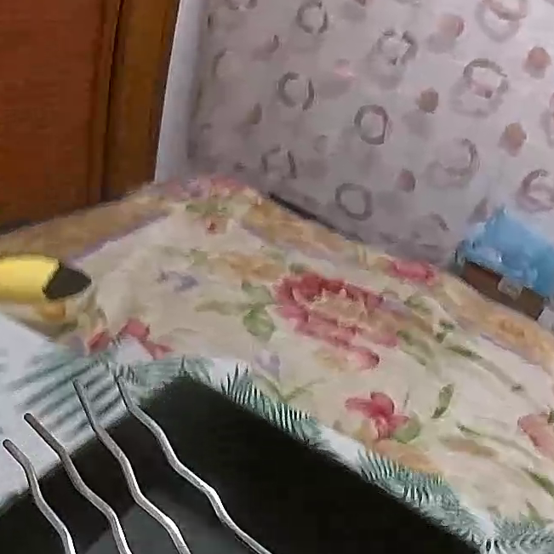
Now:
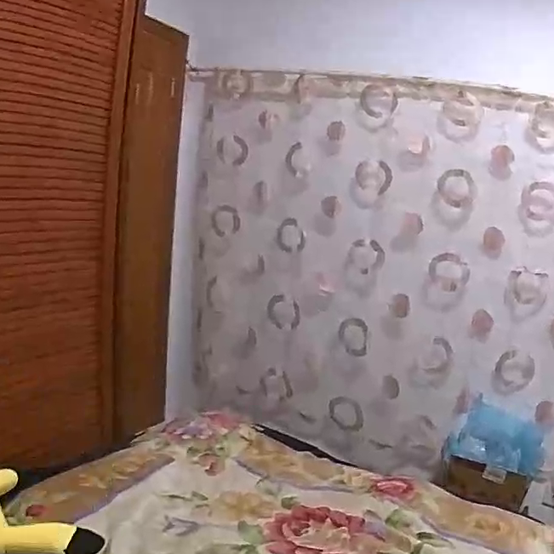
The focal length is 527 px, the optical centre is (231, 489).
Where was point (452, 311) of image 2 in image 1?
[483, 119]
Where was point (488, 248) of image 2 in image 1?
[531, 66]
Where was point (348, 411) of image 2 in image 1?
[356, 199]
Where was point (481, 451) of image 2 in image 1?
[497, 261]
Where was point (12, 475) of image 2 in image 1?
out of view
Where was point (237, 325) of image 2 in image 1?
[243, 100]
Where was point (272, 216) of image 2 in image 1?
out of view
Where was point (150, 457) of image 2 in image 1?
[142, 211]
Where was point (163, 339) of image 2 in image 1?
[158, 111]
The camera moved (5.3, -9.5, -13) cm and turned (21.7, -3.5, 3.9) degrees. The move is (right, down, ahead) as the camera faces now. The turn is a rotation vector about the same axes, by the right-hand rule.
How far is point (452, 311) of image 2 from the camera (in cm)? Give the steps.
In image 1: (483, 119)
Lens distortion: too large to triangulate
Depth by eye ~ 172.9 cm
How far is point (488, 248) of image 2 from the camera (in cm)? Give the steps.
In image 1: (531, 66)
Lens distortion: too large to triangulate
Depth by eye ~ 156.8 cm
